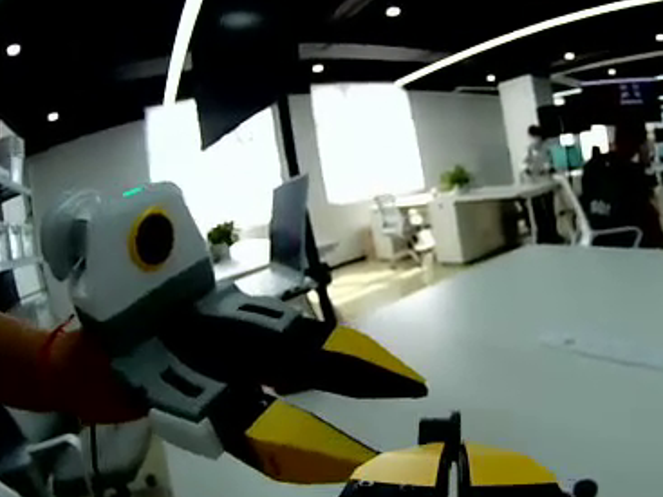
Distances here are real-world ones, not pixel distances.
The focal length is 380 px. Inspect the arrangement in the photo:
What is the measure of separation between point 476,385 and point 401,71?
566.8 cm

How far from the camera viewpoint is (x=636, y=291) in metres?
0.58

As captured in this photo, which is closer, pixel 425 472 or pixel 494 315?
pixel 425 472

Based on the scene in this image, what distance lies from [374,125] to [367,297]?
269.4 cm

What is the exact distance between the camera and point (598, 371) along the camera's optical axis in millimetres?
403

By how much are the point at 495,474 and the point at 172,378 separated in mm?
135

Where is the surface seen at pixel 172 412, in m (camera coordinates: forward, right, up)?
(0.135, -0.068, -0.062)

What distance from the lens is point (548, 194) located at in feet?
12.52

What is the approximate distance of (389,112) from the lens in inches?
210.98

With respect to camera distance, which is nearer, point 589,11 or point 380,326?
point 380,326

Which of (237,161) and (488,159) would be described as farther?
(488,159)

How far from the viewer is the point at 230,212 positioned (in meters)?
4.29

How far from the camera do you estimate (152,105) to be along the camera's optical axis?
12.692ft

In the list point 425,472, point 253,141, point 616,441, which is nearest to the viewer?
point 425,472

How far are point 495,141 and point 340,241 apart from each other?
3184mm

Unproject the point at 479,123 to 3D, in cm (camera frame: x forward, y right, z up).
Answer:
(590.1, 239.3, 214.7)

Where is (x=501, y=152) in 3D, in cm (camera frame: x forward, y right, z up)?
(583.4, 276.0, 164.7)

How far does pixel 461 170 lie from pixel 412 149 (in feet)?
3.80

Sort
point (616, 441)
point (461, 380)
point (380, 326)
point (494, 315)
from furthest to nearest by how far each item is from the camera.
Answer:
point (380, 326)
point (494, 315)
point (461, 380)
point (616, 441)

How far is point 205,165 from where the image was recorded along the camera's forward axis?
4.18 metres

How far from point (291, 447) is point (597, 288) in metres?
0.78

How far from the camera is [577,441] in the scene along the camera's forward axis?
30.1 cm

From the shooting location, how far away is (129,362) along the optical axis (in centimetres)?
15.8
